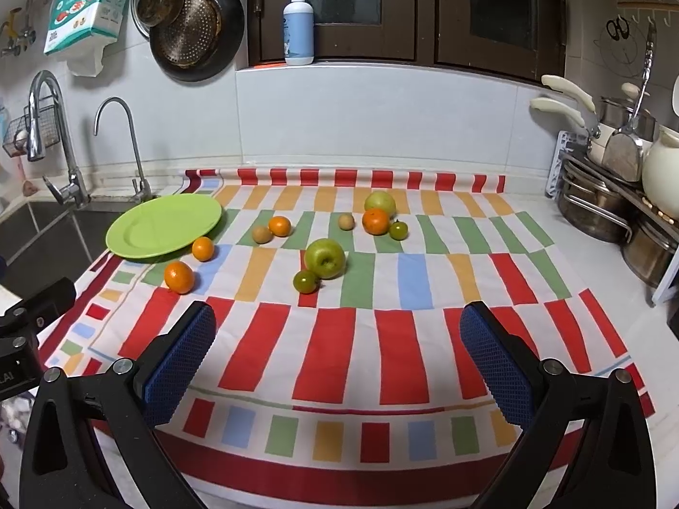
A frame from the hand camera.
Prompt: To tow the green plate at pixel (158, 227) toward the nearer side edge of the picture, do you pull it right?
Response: no

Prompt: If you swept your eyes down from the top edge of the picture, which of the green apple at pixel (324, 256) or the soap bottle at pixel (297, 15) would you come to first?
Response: the soap bottle

